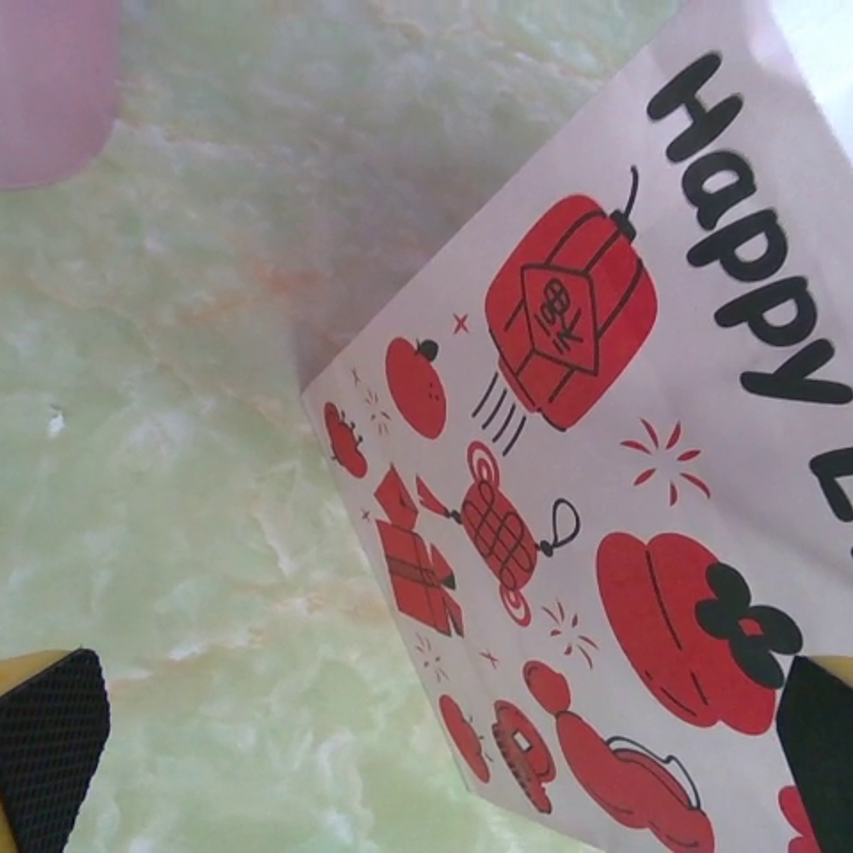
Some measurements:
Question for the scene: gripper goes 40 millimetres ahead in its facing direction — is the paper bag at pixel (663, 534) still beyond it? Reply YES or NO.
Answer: YES
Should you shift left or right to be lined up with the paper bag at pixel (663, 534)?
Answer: right
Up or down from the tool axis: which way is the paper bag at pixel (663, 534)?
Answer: down
